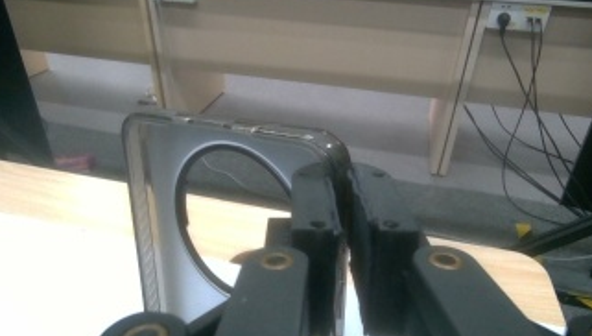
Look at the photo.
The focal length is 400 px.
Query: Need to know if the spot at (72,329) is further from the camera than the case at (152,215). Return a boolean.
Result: true
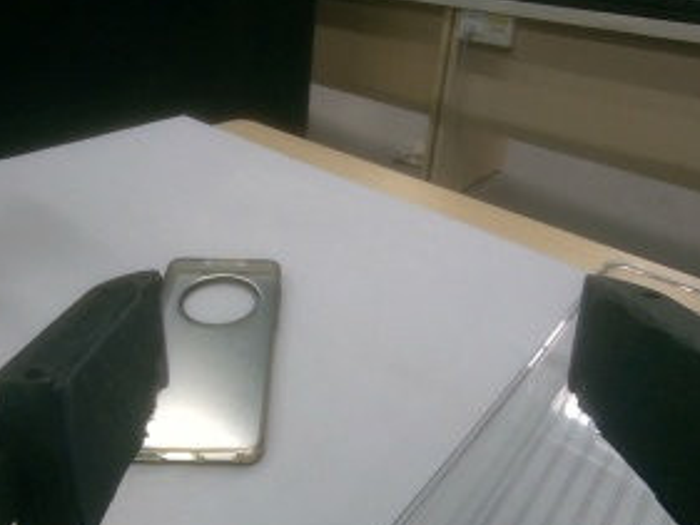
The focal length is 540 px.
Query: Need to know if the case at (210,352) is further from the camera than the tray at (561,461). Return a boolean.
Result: true
